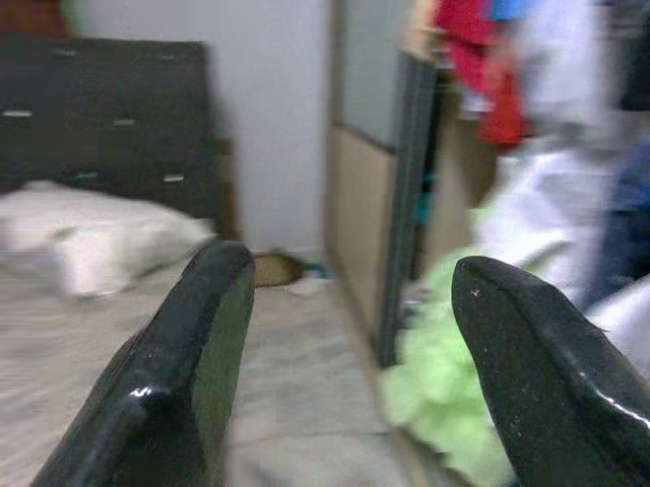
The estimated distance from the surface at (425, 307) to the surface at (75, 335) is 68.4 cm.
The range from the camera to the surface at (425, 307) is 82.7 cm.
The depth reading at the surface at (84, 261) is 89.3 cm.
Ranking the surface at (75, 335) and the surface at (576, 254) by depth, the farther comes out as the surface at (75, 335).
